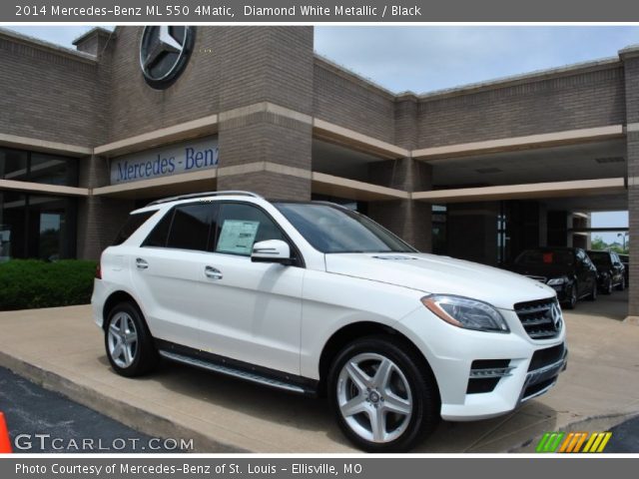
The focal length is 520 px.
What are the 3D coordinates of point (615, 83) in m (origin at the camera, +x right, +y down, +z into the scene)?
(6.43, -3.39, 11.30)

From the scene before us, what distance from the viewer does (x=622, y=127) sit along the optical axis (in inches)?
433

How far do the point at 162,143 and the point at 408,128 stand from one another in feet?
21.3

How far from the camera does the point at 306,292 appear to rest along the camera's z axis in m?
3.86

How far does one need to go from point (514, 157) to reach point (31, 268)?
12.3 meters

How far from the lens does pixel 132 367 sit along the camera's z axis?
17.2 ft

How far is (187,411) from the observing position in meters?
4.29

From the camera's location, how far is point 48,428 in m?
4.21

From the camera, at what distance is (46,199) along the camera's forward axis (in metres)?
14.4

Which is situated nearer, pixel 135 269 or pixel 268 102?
pixel 135 269

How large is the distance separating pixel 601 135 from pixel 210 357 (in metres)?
10.4

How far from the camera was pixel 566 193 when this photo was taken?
12.0 m

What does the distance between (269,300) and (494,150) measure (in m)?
10.5

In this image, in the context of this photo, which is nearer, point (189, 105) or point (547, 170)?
point (189, 105)

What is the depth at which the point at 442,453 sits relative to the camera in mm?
3465

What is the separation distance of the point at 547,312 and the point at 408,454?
1451 mm

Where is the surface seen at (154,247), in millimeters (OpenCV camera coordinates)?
(-1696, 87, 5340)

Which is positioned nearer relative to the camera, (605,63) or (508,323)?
(508,323)

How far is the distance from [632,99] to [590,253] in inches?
376

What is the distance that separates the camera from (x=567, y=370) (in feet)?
20.6

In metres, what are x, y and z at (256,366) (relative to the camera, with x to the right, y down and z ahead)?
(-0.50, 1.01, 4.13)

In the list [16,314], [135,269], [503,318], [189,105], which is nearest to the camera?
[503,318]

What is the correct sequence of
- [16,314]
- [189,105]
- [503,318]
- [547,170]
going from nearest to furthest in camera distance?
[503,318]
[16,314]
[189,105]
[547,170]
